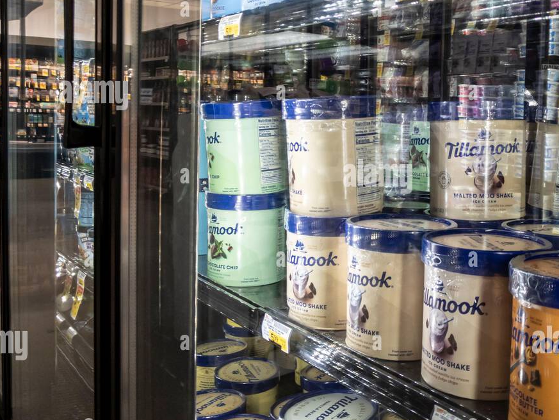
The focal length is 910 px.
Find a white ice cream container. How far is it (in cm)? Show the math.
Location: (469, 310)
Opposite edges: (461, 396), (477, 229)
Apparent size = √((477 - 461)² + (396 - 229)²) = 168 px
True size ≈ 15.9 cm
Distance from the camera = focal length × true size / apparent size = 910 × 15.9 / 168 = 86.1 cm
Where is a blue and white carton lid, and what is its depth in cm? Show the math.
Location: (477, 249)
Opposite edges: (421, 252), (549, 246)
Apparent size = √((549 - 421)² + (252 - 246)²) = 128 px
True size ≈ 12.4 cm
Distance from the camera = focal length × true size / apparent size = 910 × 12.4 / 128 = 88.2 cm
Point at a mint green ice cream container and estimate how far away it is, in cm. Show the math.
Location: (244, 147)
Opposite edges: (235, 102), (255, 193)
Apparent size = √((255 - 235)² + (193 - 102)²) = 93 px
True size ≈ 12.4 cm
Distance from the camera = focal length × true size / apparent size = 910 × 12.4 / 93 = 121.3 cm
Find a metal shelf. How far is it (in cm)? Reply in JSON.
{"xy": [414, 393], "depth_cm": 89.5}
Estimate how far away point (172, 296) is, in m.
1.091
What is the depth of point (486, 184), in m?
1.013
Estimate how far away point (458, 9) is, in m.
1.309
